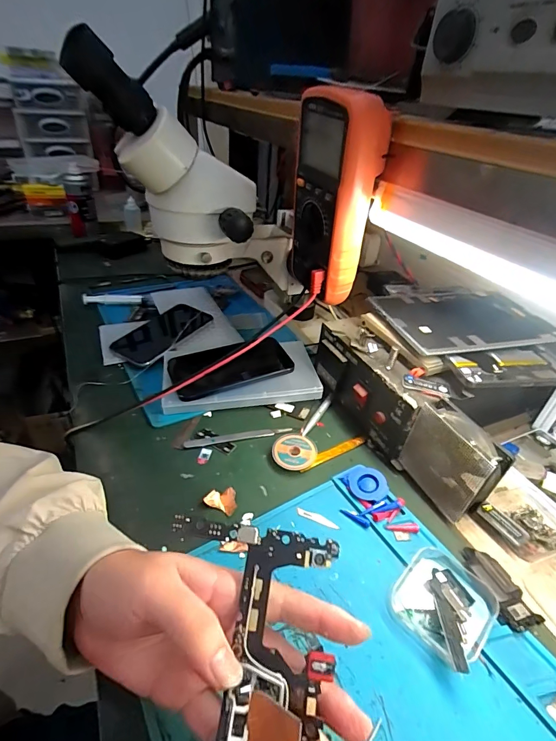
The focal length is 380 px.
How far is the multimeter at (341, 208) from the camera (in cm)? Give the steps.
Opposite edges: (346, 87), (328, 305)
Actual size ≈ 21.1 cm
Size in pixels = √((346 - 328)² + (305 - 87)²) = 219 px
Distance from the camera = focal length · actual size / size in pixels = 380 · 21.1 / 219 = 36.6 cm
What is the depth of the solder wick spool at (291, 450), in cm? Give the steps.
Opposite edges: (271, 452), (317, 452)
Actual size ≈ 4.9 cm
Size in pixels = 317 - 271 = 46 px
Distance from the camera = focal length · actual size / size in pixels = 380 · 4.9 / 46 = 40.5 cm
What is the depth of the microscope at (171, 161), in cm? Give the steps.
Opposite edges: (69, 30), (299, 292)
Actual size ≈ 40.3 cm
Size in pixels = √((299 - 69)² + (292 - 30)²) = 349 px
Distance from the camera = focal length · actual size / size in pixels = 380 · 40.3 / 349 = 43.9 cm
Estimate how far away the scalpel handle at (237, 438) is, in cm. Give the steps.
Opposite edges: (181, 445), (293, 429)
Actual size ≈ 12.3 cm
Size in pixels = √((293 - 181)² + (445 - 429)²) = 113 px
Distance from the camera = focal length · actual size / size in pixels = 380 · 12.3 / 113 = 41.4 cm
